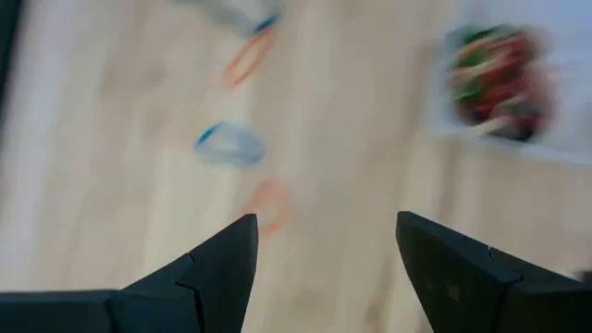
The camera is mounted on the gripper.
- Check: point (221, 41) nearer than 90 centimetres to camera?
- Yes.
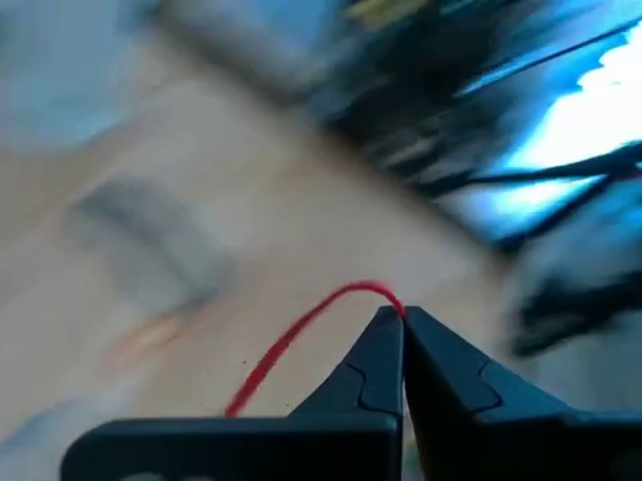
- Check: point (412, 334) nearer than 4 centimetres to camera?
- No.
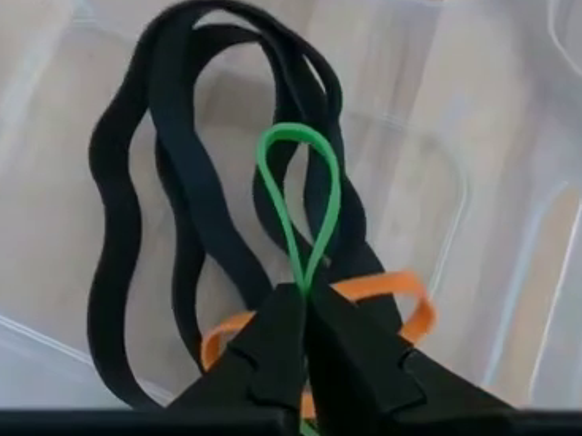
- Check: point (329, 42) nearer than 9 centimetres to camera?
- No.
